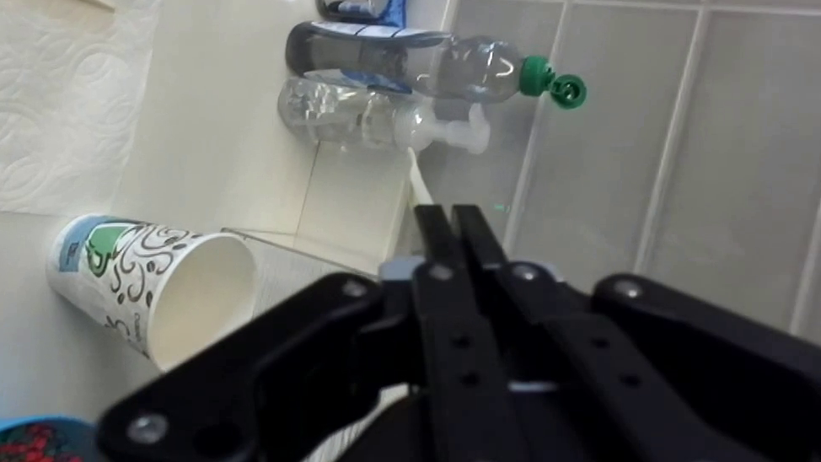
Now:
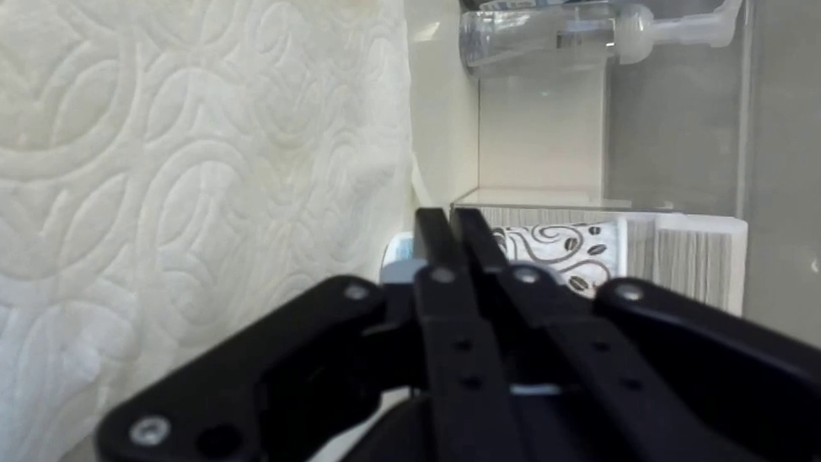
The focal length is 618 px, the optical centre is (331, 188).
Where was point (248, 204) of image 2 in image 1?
out of view
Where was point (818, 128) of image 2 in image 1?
[565, 253]
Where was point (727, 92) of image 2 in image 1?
[502, 202]
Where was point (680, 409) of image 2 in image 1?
on the gripper
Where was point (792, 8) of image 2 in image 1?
[565, 141]
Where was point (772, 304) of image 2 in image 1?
hidden
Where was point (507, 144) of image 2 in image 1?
[327, 203]
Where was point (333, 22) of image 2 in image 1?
[19, 21]
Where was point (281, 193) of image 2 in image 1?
out of view
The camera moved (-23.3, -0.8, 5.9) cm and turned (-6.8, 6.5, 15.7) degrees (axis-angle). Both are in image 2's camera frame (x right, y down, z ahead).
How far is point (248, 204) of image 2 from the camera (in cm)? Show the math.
Match in image 1: out of view, so can't triangulate
Depth ≈ 19.2 cm
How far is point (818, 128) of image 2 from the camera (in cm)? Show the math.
Match in image 1: (565, 253)
Lens distortion: small
Without the rotation = (565, 253) rotated by (6.8, -6.5, -15.7) degrees = (487, 125)
Shift in x = 487 - 818 = -331 px
Pixels from centre = 487 - 331 = 156 px
Depth = (focal length · move right - pixels from centre · move ahead) / shift = (618 · (-23.3) - 156 · 5.9) / (-331) = (-14399.4 - 920.4) / (-331) = -15319.8 / (-331) = 46.3 cm
